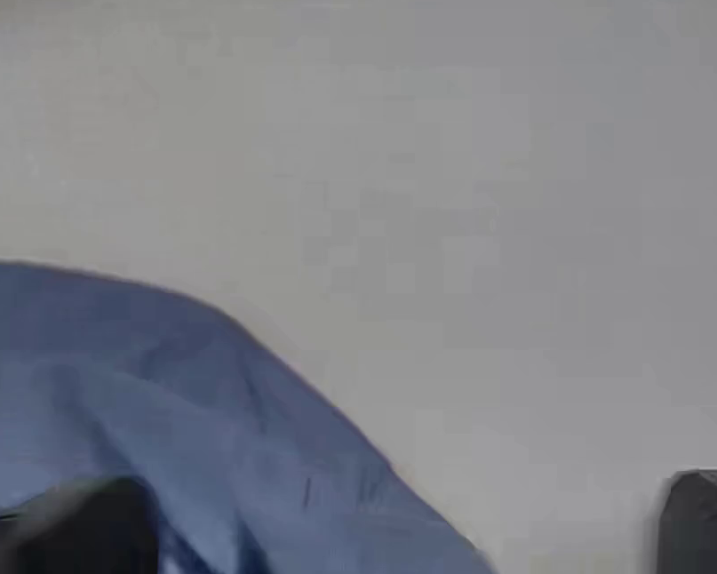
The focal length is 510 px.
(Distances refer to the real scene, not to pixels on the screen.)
Any idea how far the spot at pixel <685, 66> is from the spot at pixel <586, 100>?
=> 86 mm
Which is further off, the spot at pixel <685, 66> or the spot at pixel <11, 123>?
=> the spot at pixel <11, 123>
Check: the spot at pixel <382, 144> nearer than 130 mm to camera? True or false?
=> false
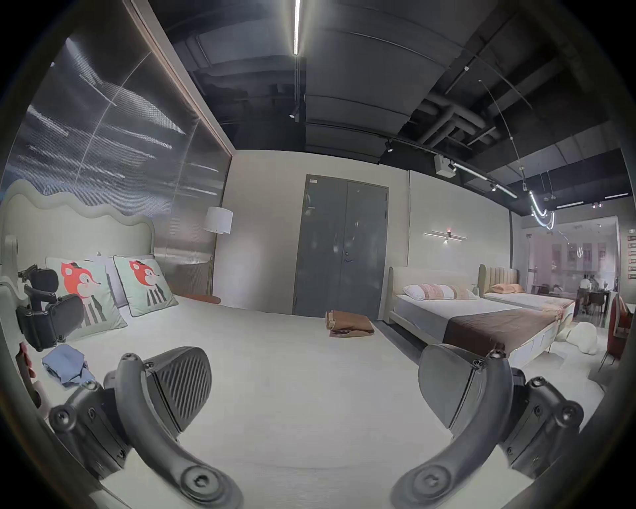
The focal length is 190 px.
Any idea how far the spot at pixel <215, 181> is from the spot at pixel <257, 174>?
=> 739 mm
Which is further off, the spot at pixel <175, 171> or the spot at pixel <473, 320>?
=> the spot at pixel <175, 171>
Check: the spot at pixel <307, 376> nearer than 280 mm to camera? True or false?
=> false
